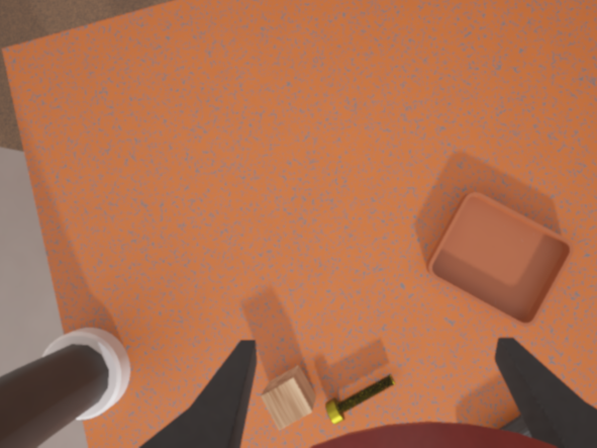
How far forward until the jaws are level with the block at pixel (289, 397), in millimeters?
roughly 200 mm

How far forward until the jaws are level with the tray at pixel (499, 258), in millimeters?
roughly 267 mm

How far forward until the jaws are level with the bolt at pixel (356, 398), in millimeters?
roughly 211 mm

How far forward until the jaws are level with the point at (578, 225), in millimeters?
roughly 278 mm

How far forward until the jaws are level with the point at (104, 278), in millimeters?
roughly 293 mm

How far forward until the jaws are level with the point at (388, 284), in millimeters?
roughly 268 mm

